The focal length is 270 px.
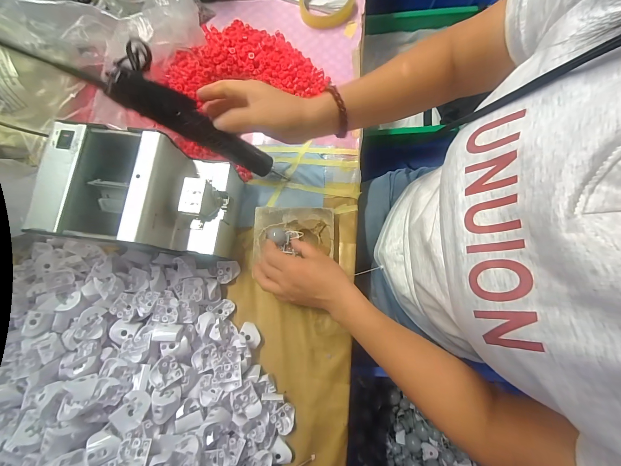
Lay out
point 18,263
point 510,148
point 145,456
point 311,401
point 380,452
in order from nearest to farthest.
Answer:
point 510,148
point 145,456
point 311,401
point 18,263
point 380,452

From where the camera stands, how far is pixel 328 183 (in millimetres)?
428

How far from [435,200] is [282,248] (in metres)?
0.20

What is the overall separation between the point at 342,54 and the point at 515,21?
31.8cm

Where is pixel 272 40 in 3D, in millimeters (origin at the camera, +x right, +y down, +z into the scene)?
(-66, -334, 472)

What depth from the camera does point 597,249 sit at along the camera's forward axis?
136 mm

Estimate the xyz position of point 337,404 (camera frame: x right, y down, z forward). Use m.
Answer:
(0.037, 0.235, 0.373)

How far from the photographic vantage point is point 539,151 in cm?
16.2

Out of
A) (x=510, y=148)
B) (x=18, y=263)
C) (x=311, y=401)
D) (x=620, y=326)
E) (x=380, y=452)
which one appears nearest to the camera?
(x=620, y=326)

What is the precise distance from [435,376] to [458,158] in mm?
211

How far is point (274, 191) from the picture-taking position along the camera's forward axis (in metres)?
0.43

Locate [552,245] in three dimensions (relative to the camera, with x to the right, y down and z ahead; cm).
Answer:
(13.3, 0.7, 15.0)

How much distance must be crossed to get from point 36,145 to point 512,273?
0.58 m

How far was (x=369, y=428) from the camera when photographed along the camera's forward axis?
0.66m

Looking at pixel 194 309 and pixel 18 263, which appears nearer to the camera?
pixel 194 309

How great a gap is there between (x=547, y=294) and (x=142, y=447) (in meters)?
0.41

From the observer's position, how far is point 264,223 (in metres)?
0.40

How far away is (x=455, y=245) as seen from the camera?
21.6 centimetres

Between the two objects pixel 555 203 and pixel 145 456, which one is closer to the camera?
pixel 555 203

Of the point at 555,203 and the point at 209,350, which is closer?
the point at 555,203

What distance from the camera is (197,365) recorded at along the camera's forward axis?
0.35 meters

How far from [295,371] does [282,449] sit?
0.10 m

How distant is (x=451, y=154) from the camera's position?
0.767ft
